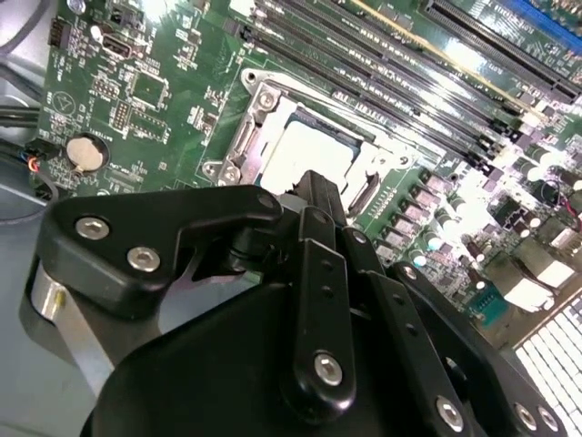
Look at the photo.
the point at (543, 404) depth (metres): 0.088
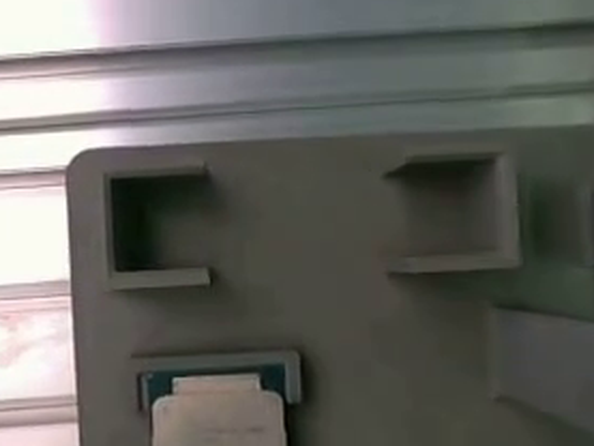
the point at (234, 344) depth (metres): 0.288
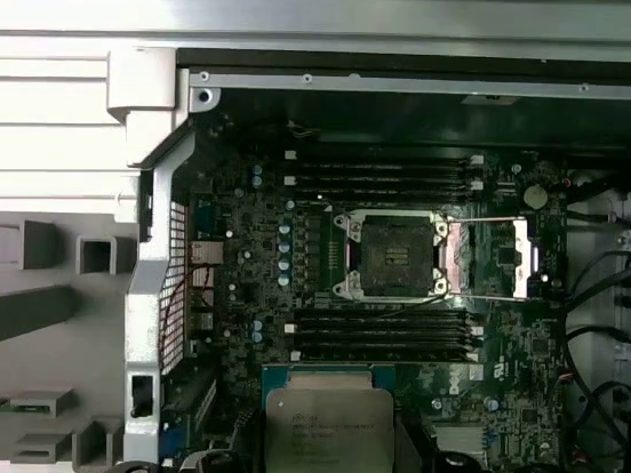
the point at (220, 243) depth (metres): 0.336
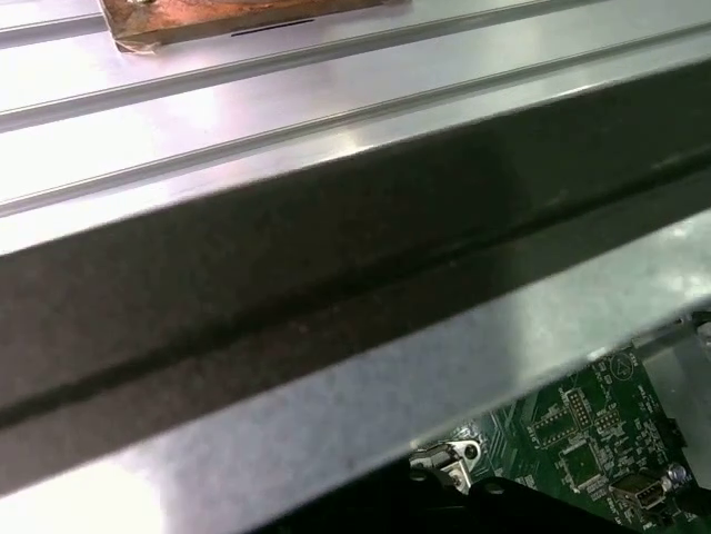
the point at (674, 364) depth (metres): 0.226
